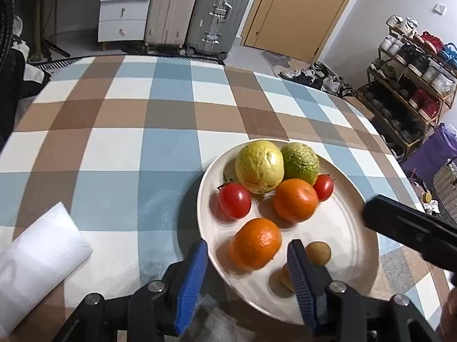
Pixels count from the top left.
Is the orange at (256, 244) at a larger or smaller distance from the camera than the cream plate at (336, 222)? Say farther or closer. closer
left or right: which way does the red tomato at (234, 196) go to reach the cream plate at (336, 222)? right
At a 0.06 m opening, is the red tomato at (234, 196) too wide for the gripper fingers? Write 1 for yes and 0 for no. 0
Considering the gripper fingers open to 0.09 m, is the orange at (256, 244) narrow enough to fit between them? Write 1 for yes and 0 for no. 1
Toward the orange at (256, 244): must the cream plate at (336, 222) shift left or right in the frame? left
